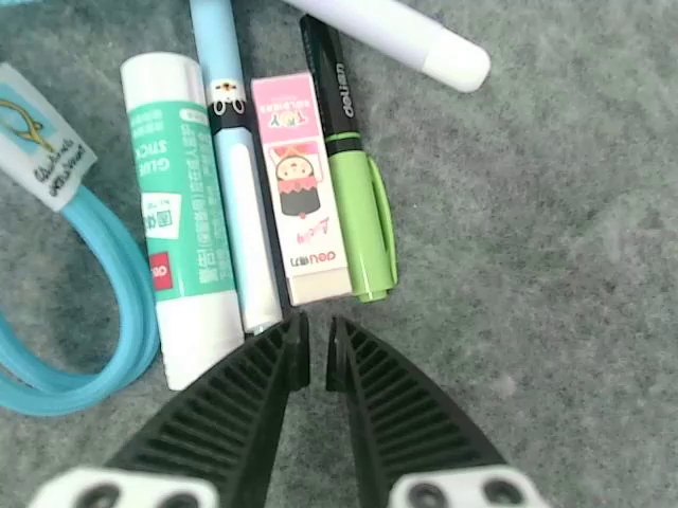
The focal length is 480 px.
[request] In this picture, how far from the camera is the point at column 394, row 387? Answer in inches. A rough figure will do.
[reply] 4
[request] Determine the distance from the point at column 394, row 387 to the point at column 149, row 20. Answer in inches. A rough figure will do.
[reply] 5
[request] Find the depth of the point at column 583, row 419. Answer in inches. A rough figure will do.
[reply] 6
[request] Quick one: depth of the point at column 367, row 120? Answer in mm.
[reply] 140
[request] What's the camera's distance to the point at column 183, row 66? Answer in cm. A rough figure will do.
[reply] 12
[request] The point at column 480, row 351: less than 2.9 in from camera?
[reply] nope
